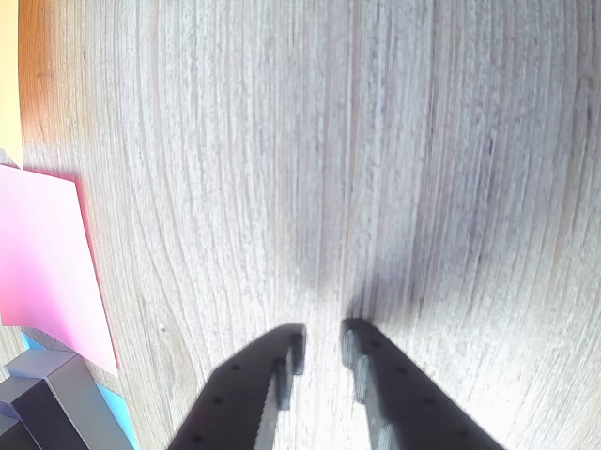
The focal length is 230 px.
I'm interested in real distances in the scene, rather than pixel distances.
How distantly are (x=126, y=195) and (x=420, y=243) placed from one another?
0.482 feet

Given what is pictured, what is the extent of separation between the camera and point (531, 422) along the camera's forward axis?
0.09 meters

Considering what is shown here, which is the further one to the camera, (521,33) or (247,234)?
(247,234)

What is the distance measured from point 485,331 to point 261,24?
0.14 meters

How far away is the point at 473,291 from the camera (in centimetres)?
8.3

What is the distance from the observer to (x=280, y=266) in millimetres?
106

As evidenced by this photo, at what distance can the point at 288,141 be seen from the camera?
91 millimetres

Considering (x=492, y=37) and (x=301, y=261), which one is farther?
(x=301, y=261)

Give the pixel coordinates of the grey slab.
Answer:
(72,400)

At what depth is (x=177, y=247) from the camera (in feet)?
0.41

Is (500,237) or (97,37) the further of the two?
(97,37)

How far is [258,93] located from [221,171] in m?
0.04

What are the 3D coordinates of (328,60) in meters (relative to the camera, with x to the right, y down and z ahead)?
(0.012, -0.057, 0.080)

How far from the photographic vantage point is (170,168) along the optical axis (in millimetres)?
113

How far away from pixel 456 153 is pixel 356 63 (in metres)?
0.04

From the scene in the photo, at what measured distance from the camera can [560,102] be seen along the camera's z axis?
0.06m

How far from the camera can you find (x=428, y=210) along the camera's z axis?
0.267 ft

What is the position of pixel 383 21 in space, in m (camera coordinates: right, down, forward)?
(0.028, -0.065, 0.072)
